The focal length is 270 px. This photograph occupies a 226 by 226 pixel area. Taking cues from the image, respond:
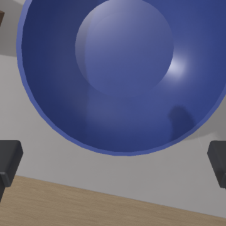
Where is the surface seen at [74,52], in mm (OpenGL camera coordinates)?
(-26, 41, -187)

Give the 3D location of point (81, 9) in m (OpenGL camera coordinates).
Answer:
(-0.020, 0.066, -0.174)

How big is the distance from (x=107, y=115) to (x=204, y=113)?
0.066 m

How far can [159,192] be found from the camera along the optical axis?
9.34 inches

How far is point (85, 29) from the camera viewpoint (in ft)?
0.597

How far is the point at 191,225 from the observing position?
121.5 centimetres

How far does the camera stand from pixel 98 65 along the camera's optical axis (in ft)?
0.626

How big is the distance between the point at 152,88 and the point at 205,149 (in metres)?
0.071

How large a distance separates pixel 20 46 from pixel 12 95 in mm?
59

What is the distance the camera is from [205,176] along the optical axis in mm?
232

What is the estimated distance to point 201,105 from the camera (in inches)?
6.97

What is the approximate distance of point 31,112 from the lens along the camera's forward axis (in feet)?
0.678

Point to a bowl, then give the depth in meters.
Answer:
(127,68), 0.192 meters

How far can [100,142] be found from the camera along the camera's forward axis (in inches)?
7.20
